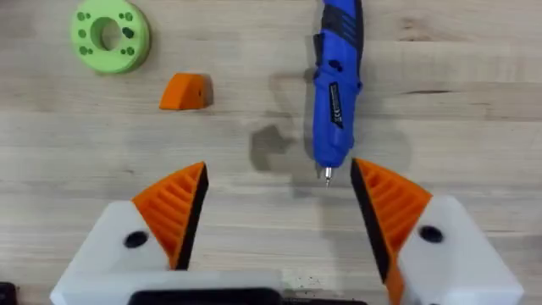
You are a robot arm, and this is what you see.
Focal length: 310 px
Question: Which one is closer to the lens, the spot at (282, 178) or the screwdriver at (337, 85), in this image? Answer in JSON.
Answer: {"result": "screwdriver at (337, 85)"}

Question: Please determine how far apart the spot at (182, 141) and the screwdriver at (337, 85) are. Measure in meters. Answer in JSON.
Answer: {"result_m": 0.205}

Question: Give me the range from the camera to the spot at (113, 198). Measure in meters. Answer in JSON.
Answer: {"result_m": 0.415}

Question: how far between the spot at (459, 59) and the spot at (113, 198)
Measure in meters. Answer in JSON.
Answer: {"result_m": 0.468}

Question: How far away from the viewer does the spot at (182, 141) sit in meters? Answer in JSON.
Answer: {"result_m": 0.397}

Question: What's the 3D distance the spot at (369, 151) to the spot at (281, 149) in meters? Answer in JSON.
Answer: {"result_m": 0.109}

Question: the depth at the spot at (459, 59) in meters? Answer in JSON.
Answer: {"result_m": 0.362}

